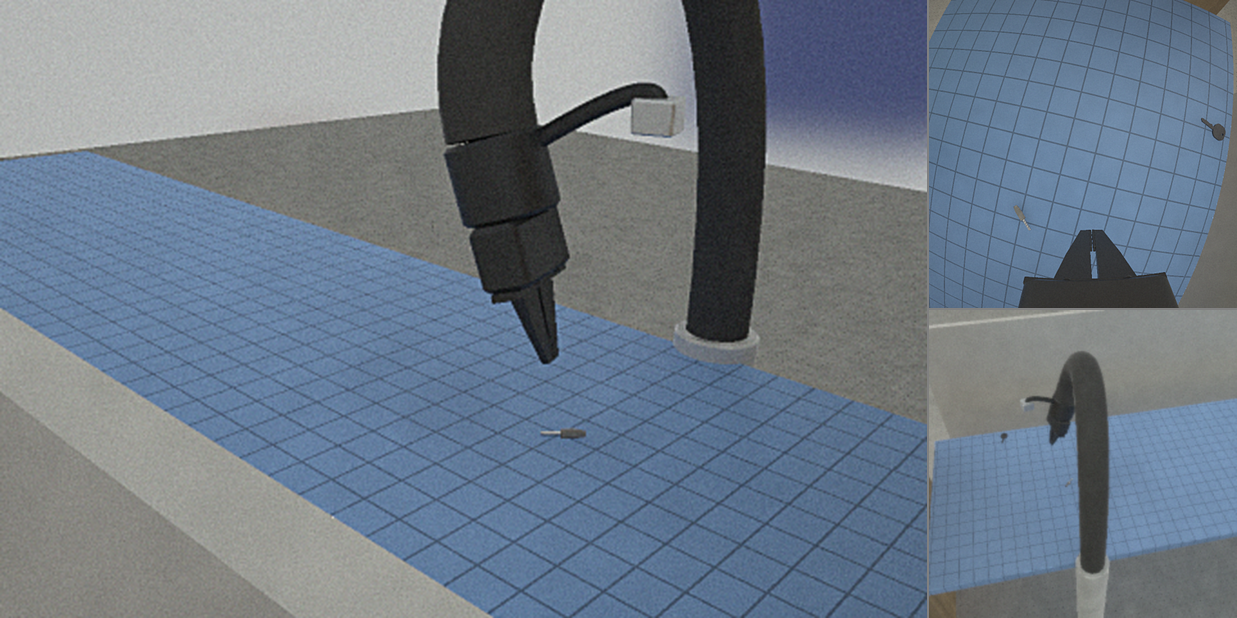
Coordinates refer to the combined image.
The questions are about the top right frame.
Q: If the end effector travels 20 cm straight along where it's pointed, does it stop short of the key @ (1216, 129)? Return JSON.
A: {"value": false}
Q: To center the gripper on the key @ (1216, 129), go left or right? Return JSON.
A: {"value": "right"}
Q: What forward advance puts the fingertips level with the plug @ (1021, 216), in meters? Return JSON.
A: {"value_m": 0.091}
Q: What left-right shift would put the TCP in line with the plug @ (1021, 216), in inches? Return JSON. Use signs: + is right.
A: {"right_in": -3.4}
